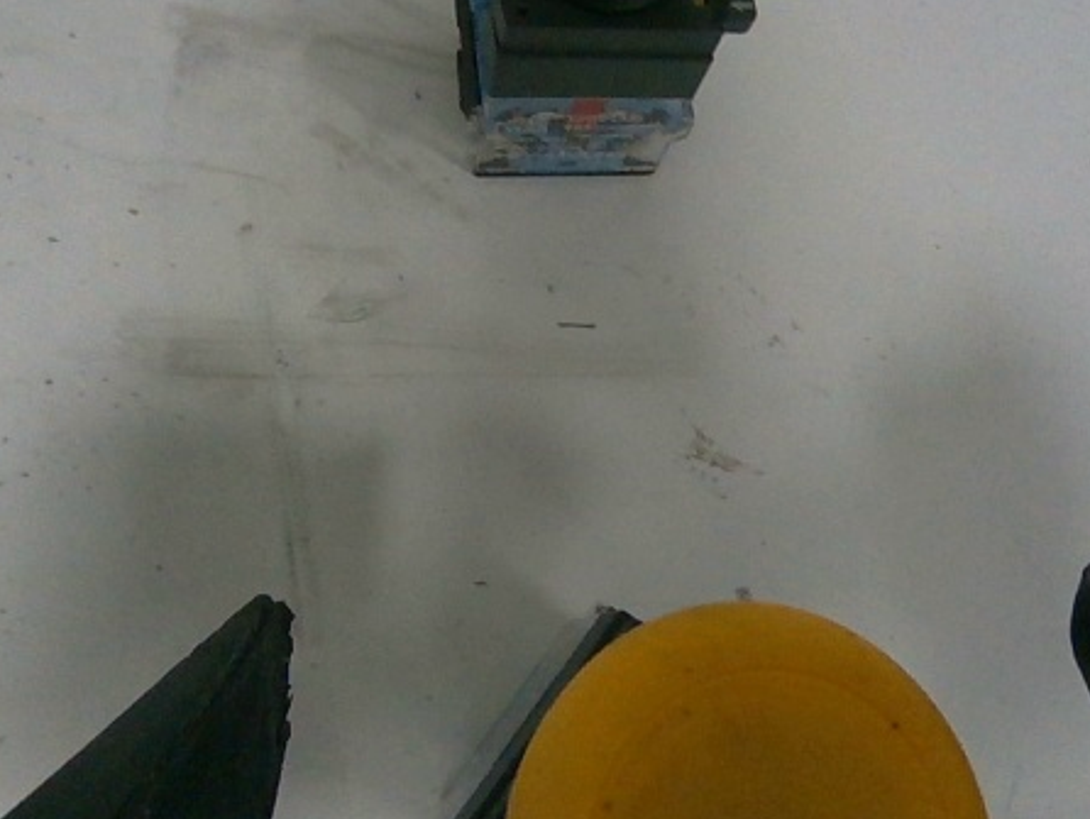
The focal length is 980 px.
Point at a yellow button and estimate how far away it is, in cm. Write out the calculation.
Pixel: (741, 785)
Opposite edges: (516, 778), (973, 778)
Span in pixels = 973 - 516 = 457 px
Actual span ~ 3.5 cm
Distance from the camera = focal length * actual span / span in pixels = 980 * 3.5 / 457 = 7.5 cm
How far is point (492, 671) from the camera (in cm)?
14.3
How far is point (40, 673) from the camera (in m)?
0.132
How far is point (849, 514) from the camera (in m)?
0.160
